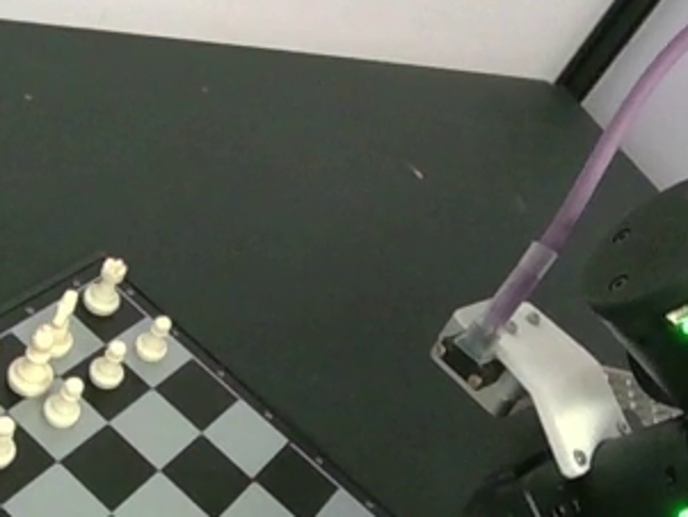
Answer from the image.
Quick one: depth of the point at 67,369? About 15.8 in.
Checking: how far is the point at 467,330 from my camera right now? It's about 13.6 in away.
Say the depth of the point at 403,268. Around 23.6 in.
